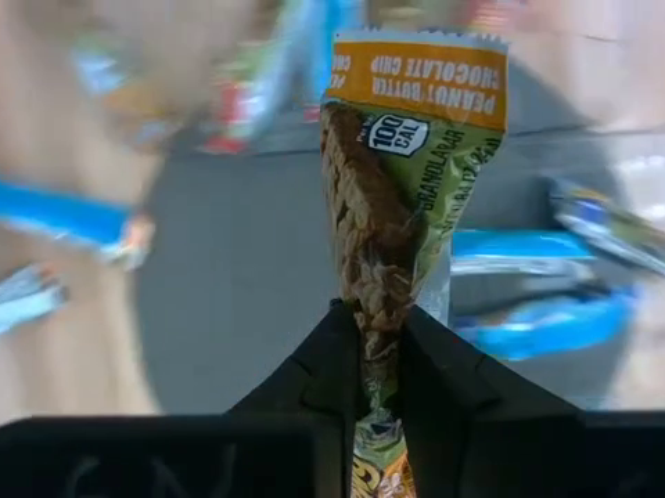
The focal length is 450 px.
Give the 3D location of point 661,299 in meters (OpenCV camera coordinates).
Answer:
(0.258, 0.040, 0.346)

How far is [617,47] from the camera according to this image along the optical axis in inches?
13.00

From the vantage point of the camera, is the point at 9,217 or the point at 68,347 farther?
the point at 68,347

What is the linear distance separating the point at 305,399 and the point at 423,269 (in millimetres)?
38

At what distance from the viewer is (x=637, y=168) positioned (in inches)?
13.28

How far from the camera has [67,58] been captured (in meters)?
0.306

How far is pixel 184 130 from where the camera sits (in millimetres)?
311

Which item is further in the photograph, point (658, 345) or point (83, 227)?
point (658, 345)

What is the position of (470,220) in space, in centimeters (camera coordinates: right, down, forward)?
(10.1, -2.1, 32.8)

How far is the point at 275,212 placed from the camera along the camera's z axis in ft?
1.054

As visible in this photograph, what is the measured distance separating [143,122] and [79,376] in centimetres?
18.4

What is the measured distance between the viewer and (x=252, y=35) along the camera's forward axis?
0.308 metres

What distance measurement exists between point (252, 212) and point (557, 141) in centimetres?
23.0

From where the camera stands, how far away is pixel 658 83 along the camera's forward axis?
334mm

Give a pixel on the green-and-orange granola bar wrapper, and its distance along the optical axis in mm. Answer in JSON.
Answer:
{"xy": [387, 208], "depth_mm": 87}

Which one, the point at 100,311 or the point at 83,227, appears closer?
the point at 83,227

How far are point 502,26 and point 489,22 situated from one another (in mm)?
10

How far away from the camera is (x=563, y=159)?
331 mm
